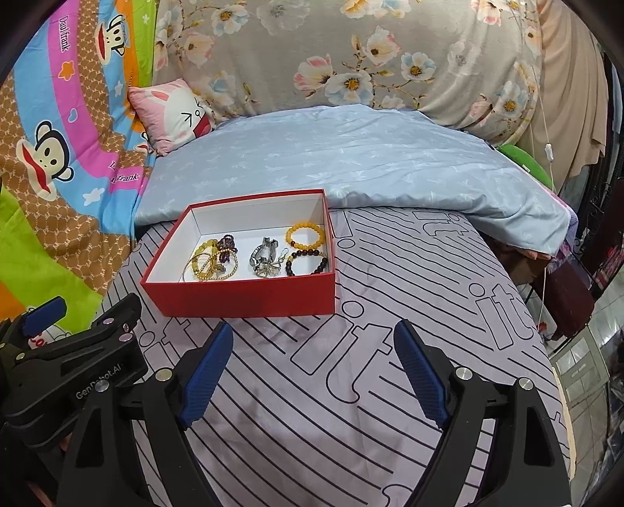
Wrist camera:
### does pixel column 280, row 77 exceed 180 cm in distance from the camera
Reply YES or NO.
NO

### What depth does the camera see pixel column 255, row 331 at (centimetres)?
Somewhere near 25.9 cm.

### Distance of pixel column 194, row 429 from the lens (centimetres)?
Looks like 17.6 cm.

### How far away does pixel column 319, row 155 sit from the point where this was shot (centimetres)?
The depth is 55.9 cm.

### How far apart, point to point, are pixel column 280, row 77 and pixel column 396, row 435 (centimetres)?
Just about 121.2 cm.

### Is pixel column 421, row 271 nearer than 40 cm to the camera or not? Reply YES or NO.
YES

